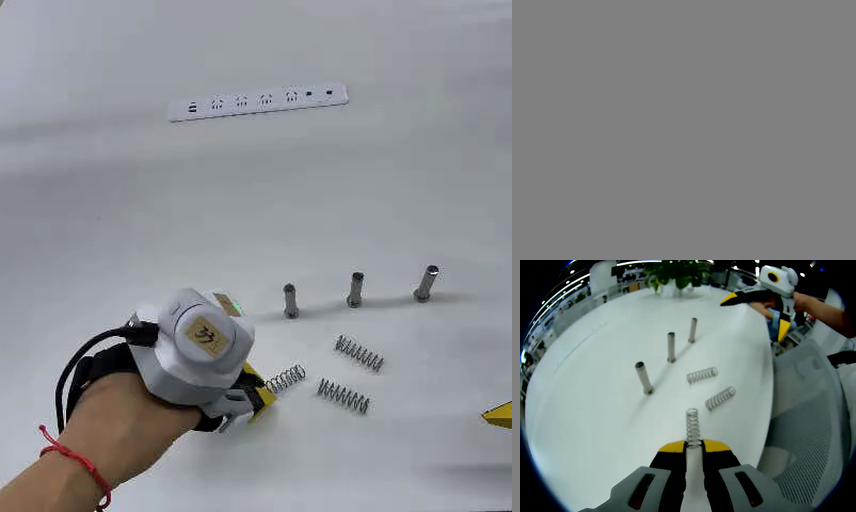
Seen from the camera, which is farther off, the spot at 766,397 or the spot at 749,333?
The spot at 749,333

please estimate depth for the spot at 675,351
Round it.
21 cm

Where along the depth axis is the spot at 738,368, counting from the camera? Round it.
21 cm

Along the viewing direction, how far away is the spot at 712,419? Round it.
15 cm

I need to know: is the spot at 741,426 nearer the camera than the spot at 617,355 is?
Yes

